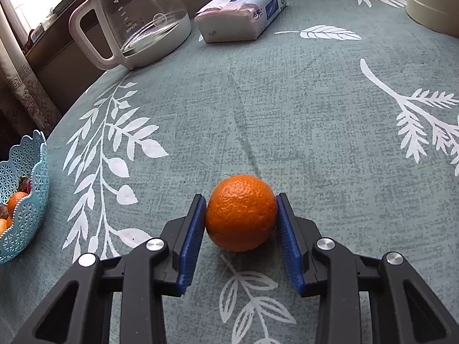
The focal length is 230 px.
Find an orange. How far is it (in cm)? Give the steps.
Pixel: (241, 209)
Opposite edges: (207, 207), (275, 219)
Size in pixels = sqrt((275 - 207)^2 + (219 - 207)^2) = 69 px
True size: about 3.3 cm
Depth = focal length * true size / size in pixels = 230 * 3.3 / 69 = 11.0 cm
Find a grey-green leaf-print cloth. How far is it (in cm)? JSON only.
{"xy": [401, 135], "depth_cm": 12.7}
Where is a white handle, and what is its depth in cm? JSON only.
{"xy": [104, 63], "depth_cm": 33.7}
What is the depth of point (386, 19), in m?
0.22
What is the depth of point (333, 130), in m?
0.15
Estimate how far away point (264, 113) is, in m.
0.18
